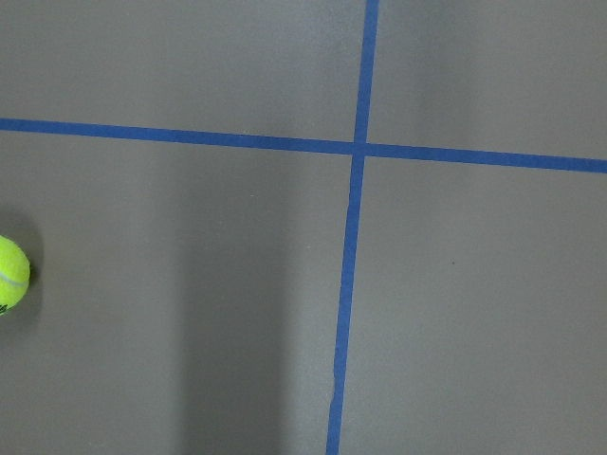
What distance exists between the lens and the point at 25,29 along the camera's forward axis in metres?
0.365

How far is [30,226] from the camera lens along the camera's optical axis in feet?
1.214

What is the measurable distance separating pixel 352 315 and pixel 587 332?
0.182 m

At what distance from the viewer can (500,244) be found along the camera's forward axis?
1.121 ft

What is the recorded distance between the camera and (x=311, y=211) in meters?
0.352

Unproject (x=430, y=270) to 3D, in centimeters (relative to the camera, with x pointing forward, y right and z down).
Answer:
(34.6, 10.0, 3.5)

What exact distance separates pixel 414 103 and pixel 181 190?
0.654 feet

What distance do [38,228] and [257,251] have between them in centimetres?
18.8

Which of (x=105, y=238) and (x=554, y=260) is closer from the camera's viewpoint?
(x=554, y=260)

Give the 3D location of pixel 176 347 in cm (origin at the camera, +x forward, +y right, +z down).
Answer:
(36.3, -10.5, 10.1)

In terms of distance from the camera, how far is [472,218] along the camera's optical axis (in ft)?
1.124

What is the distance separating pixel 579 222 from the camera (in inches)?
13.25

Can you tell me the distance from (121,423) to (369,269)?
245 mm

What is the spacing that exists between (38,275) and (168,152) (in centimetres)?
15.4

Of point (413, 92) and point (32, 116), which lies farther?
point (32, 116)

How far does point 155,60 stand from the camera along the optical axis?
358 millimetres

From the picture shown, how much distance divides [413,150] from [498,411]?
0.714 ft

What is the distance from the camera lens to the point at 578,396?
1.119 feet

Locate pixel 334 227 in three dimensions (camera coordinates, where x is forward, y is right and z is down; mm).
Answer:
(351, 25, 1)

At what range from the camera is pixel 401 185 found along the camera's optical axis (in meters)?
0.346
